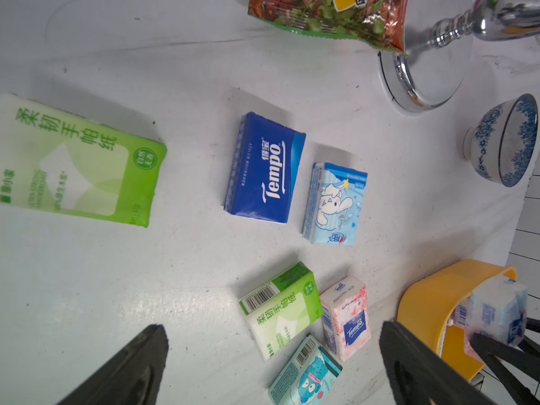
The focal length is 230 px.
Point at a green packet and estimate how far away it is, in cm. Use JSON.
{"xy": [65, 165], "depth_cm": 12.0}
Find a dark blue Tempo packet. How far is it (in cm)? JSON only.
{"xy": [270, 145], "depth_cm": 17.3}
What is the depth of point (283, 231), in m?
0.227
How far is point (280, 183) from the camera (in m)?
0.182
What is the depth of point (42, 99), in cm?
13.2
